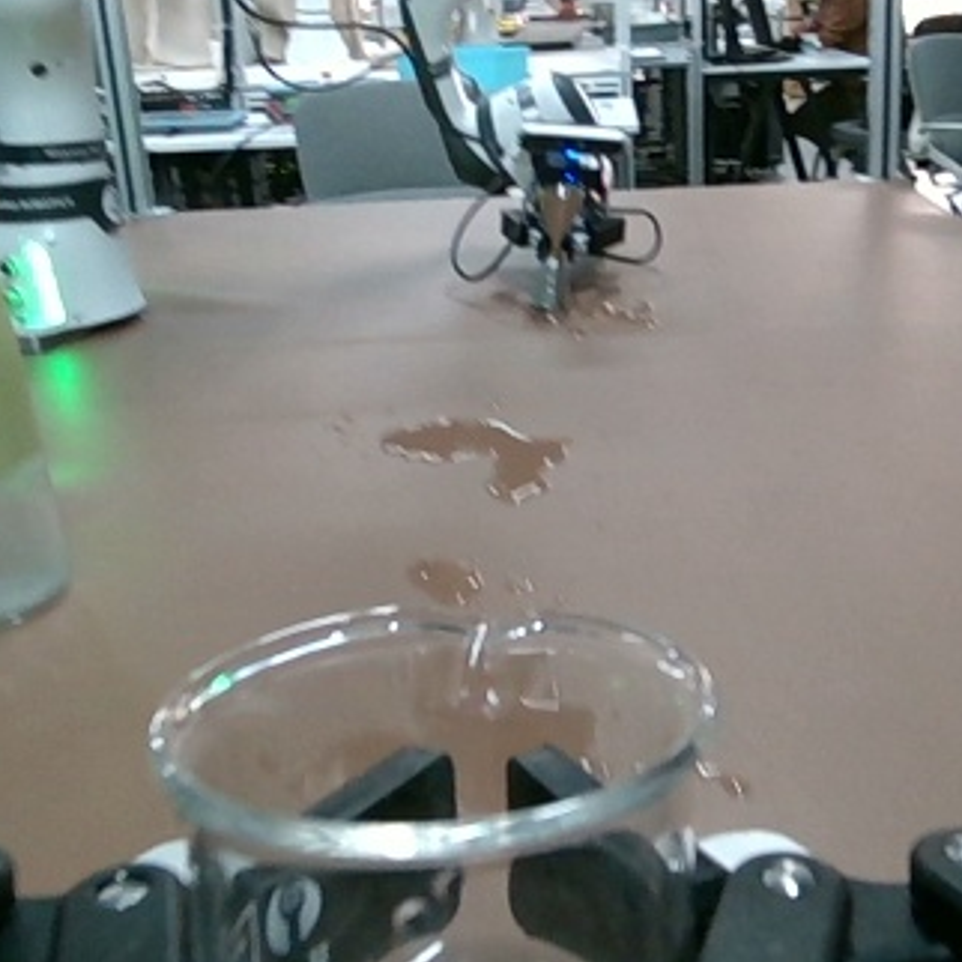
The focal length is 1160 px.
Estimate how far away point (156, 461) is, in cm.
83.5
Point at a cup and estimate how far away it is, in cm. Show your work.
Position in the image: (482, 912)
Opposite edges: (189, 835), (691, 835)
Span in the image = 691 - 189 = 502 px
Physical span ≈ 5.0 cm
Depth = focal length × physical span / span in the image = 1160 × 5.0 / 502 = 11.6 cm
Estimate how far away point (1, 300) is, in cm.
60.5
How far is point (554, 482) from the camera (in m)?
0.767
